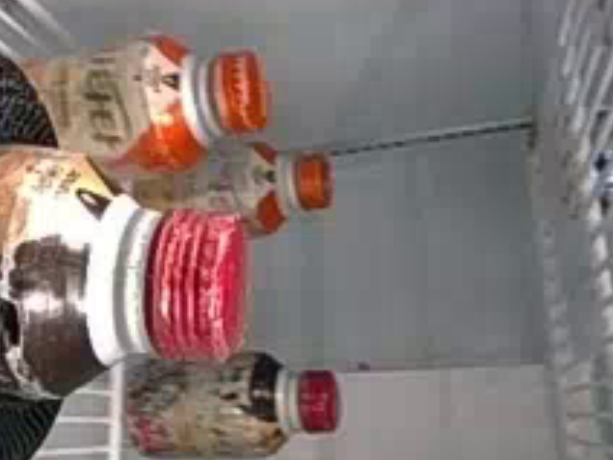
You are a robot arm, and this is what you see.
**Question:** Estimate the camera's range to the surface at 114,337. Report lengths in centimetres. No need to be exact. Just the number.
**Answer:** 15

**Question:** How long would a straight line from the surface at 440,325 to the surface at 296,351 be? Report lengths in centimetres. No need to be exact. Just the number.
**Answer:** 13

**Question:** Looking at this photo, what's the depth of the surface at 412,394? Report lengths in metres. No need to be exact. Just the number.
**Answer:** 0.51

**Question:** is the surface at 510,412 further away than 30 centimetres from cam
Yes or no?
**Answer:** yes

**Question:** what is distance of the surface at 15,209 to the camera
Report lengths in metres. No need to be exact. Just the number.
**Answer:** 0.14

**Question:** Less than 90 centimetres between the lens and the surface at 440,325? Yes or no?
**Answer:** yes

